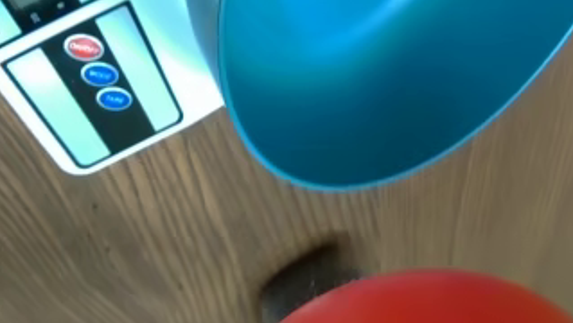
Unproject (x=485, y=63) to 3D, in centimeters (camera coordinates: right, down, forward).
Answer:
(8.6, -4.2, 26.7)

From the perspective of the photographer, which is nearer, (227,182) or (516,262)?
(227,182)

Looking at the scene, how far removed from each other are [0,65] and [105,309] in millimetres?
195

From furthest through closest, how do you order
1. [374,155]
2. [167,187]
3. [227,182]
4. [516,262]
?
[516,262] > [227,182] > [167,187] > [374,155]

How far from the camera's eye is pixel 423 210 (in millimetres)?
516

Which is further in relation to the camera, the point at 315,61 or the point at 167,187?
the point at 167,187

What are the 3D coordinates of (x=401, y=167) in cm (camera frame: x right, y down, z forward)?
(4.7, 0.3, 25.0)

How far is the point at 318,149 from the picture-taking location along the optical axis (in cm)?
24.0

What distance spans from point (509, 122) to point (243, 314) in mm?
270

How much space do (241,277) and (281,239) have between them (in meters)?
0.041

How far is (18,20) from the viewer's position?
0.699 feet

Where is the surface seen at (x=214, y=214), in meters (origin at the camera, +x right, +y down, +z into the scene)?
(-0.046, 0.034, 0.365)

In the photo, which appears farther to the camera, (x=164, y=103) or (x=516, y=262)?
(x=516, y=262)

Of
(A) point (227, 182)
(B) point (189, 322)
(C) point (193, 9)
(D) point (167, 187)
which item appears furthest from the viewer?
(B) point (189, 322)

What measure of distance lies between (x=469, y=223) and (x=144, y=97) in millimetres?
417

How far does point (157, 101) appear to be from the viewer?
0.264 m

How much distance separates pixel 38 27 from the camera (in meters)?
0.218

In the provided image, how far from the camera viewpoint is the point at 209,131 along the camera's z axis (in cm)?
32.3

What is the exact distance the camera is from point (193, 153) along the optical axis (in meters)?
0.325

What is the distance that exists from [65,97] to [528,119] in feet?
1.329

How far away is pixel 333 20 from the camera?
27.1cm

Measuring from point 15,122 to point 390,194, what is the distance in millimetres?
300

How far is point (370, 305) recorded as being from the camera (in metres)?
0.074
